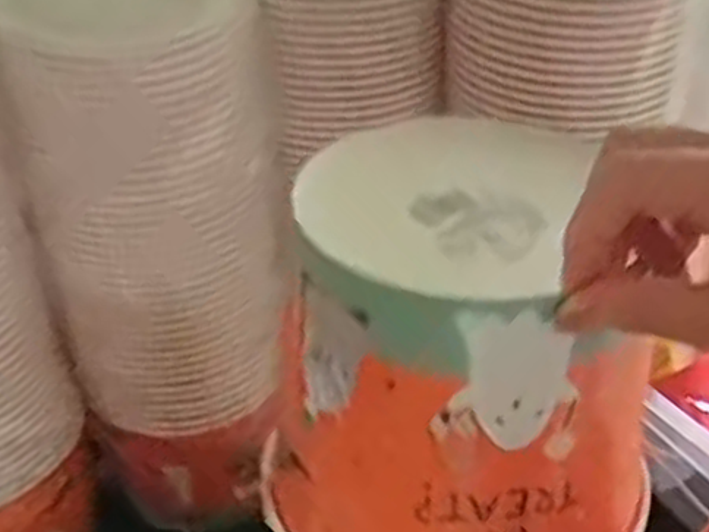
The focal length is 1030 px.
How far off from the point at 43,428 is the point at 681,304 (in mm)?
541

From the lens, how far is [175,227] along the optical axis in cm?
65.6

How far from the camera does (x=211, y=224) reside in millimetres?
660

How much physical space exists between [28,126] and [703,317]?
45.7 cm

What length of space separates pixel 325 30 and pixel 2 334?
28.5cm

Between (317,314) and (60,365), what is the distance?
412 millimetres

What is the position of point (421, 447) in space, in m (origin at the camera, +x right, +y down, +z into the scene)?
(0.022, 0.061, 0.341)

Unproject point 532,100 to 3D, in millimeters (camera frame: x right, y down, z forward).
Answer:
(123, -114, 705)

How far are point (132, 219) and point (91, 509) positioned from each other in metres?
0.282

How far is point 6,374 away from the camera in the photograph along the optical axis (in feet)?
2.280

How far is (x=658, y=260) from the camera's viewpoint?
322mm

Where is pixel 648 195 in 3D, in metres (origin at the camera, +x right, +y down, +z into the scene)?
(0.086, -0.021, 0.294)

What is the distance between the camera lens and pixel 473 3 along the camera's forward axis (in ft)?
2.305

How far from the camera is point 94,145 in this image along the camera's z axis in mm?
633

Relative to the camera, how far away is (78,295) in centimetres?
68.7

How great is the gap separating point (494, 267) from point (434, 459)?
0.068 m

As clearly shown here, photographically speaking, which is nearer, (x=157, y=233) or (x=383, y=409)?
(x=383, y=409)

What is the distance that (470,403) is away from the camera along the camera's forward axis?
0.329m

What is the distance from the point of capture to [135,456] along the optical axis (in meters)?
0.800

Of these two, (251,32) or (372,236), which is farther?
(251,32)

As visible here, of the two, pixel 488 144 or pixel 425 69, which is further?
pixel 425 69

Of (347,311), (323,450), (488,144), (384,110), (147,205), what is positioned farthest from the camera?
(384,110)

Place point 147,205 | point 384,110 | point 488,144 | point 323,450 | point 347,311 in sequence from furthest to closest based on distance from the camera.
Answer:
point 384,110, point 147,205, point 488,144, point 323,450, point 347,311
